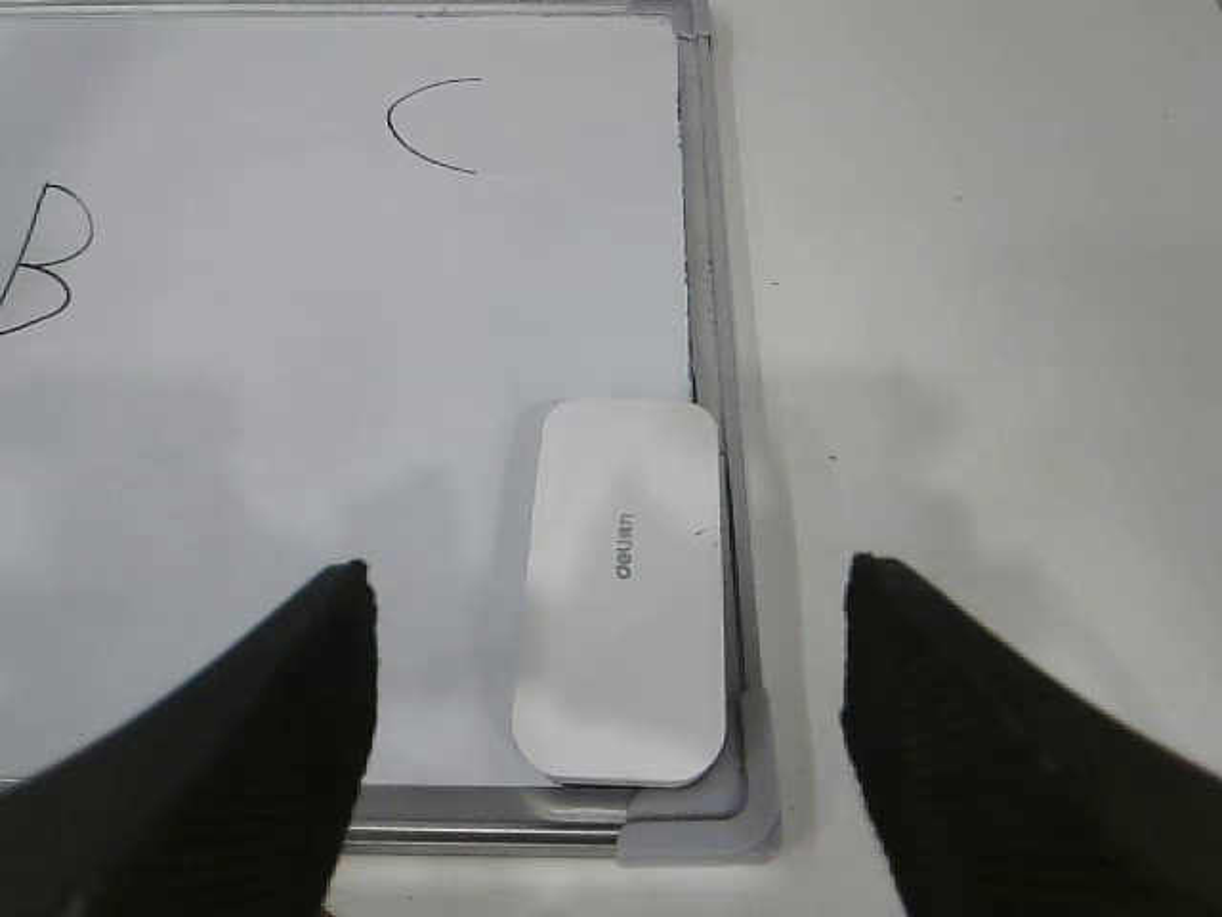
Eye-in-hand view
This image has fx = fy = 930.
[INFO] the eraser at pixel [621, 593] or the blackboard at pixel [285, 383] nearer camera: eraser
[INFO] Euclidean distance the blackboard at pixel [285, 383] to the eraser at pixel [621, 593] (inches): 6.7
[INFO] width across the eraser at pixel [621, 593] (inches): 2.4
